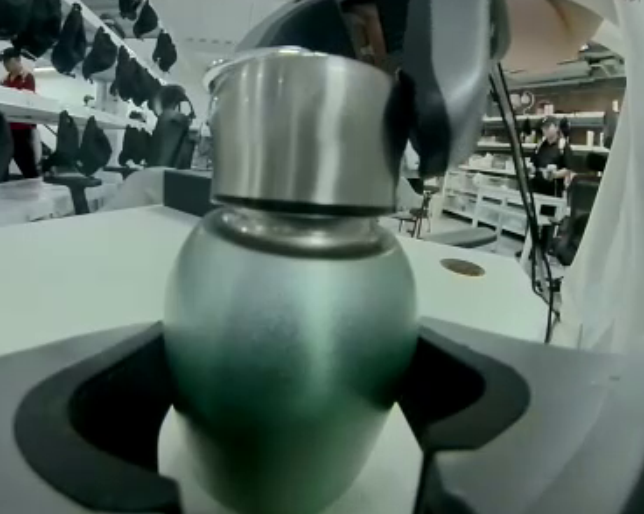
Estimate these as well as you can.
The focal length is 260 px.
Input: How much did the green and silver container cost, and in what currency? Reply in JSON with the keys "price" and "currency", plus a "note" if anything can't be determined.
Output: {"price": null, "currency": null, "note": "The photo can't show what the container cost."}
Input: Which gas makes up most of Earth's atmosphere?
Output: Nitrogen
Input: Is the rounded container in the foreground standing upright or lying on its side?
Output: It is standing upright.
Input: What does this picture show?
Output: A close-up of a rounded metallic container between the dark jaws of a gripper, with a pale table, shelves and people in a workshop-like room behind it.
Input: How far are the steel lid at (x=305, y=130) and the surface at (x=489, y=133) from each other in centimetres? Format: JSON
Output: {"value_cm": 555.5}
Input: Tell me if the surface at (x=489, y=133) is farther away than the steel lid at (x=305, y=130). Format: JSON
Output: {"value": true}
